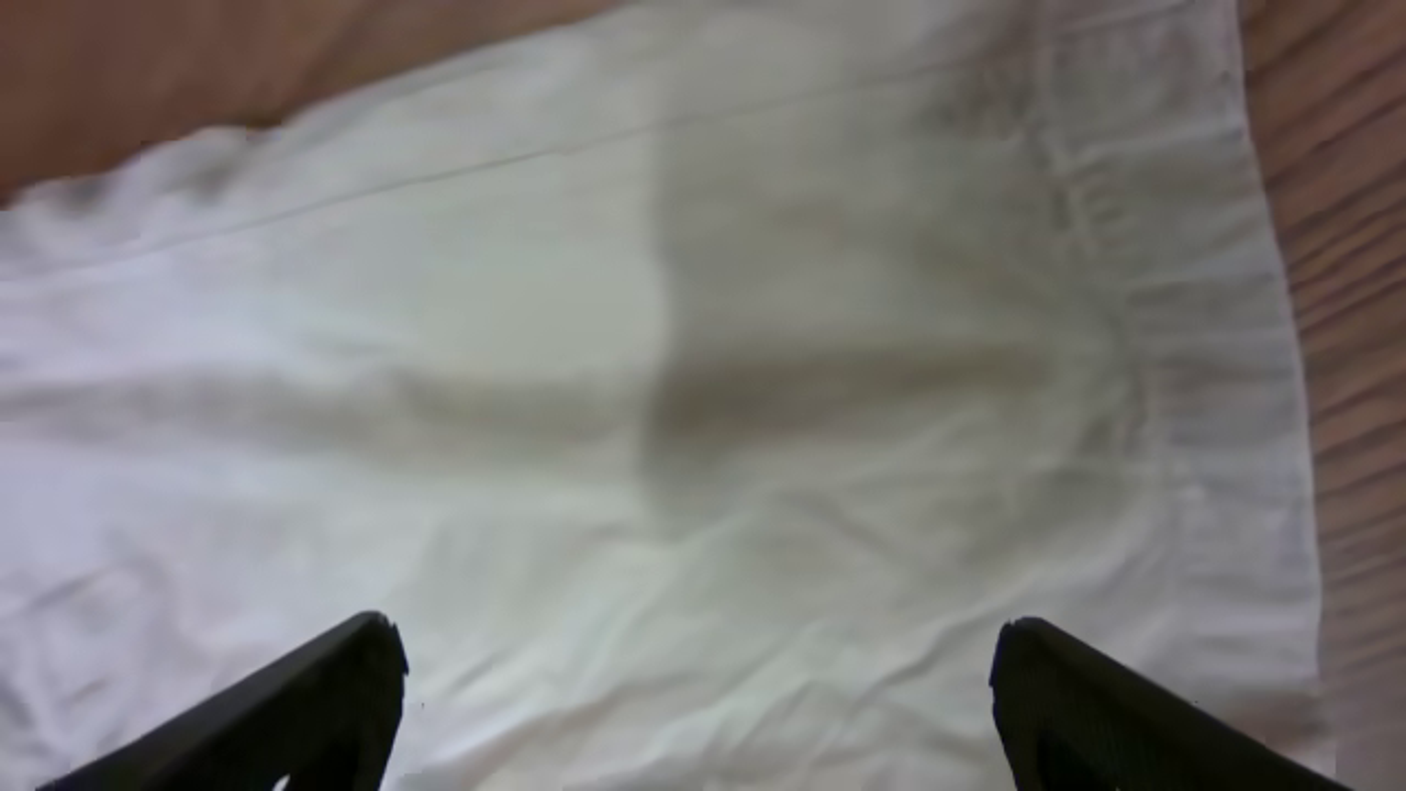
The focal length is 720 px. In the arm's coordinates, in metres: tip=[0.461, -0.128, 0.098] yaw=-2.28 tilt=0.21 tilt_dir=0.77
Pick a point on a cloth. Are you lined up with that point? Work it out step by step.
Cloth: pixel (706, 354)
Where the gripper would land: (779, 378)
Error right in the image ≈ -0.020 m
Error up in the image ≈ 0.004 m
Image right, in the arm's axes = (cos(yaw), sin(yaw)) = (cos(-2.28), sin(-2.28)) = (-0.651, -0.759)
Image up, in the arm's axes = (-sin(yaw), cos(yaw)) = (0.759, -0.651)
Move = error right × image right + error up × image up = -0.020 × (-0.651, -0.759) + 0.004 × (0.759, -0.651) = (0.016, 0.013) m
Target = tip + move = (0.461, -0.128) + (0.016, 0.013) = (0.477, -0.115) m
Distance to move = √(0.016² + 0.013²) = 0.021 m
Lined up (within 0.02 m)? 0.021 ≥ 0.02, so no
